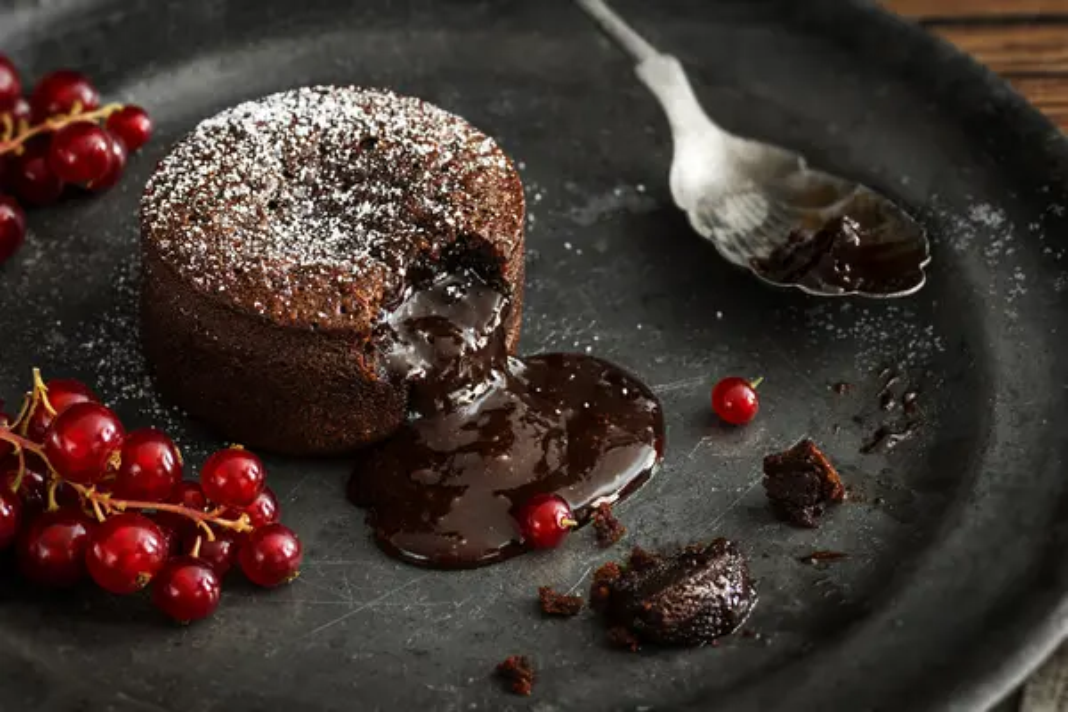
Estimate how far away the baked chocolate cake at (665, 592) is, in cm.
71.5
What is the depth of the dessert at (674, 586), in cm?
71.5
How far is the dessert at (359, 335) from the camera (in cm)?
75.4
